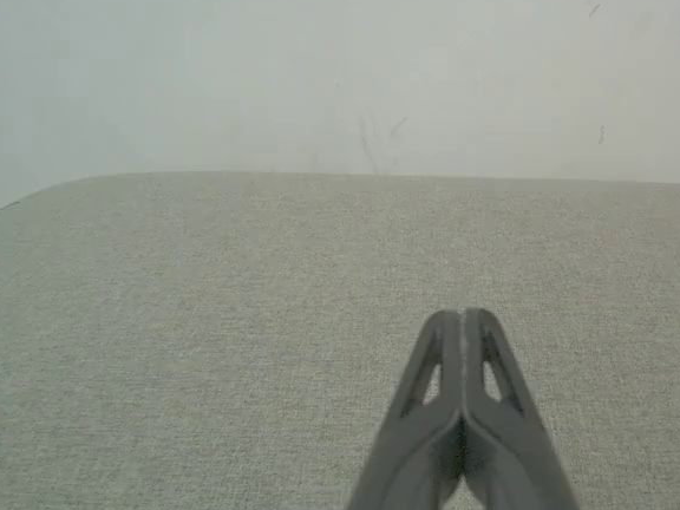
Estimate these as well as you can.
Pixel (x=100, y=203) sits 20.3 in from the camera.
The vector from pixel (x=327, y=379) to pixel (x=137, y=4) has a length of 19.5 in.
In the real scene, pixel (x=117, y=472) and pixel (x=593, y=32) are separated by 21.3 in, point to point.
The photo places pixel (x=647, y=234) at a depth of 14.2 in.
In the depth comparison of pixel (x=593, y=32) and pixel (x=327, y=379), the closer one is pixel (x=327, y=379).
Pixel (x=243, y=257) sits 15.6 in from the camera.
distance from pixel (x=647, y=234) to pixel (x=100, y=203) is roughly 16.5 in
